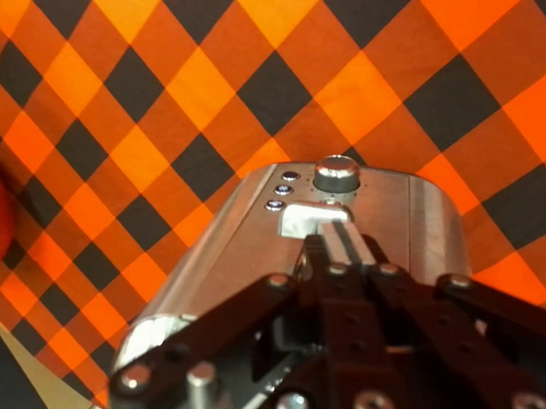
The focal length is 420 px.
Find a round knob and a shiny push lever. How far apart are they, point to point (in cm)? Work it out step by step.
Round knob: at (336, 174), depth ≈ 22.7 cm
Shiny push lever: at (307, 219), depth ≈ 19.1 cm
Gap across the image ≈ 3.1 cm
Depth gap = 22.7 - 19.1 = 3.6 cm
Distance = sqrt(gap across the image^2 + depth gap^2) = sqrt(3.1^2 + 3.6^2) = 4.8 cm
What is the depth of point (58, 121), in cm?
35.0
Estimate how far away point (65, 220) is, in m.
0.392
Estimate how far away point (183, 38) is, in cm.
28.7
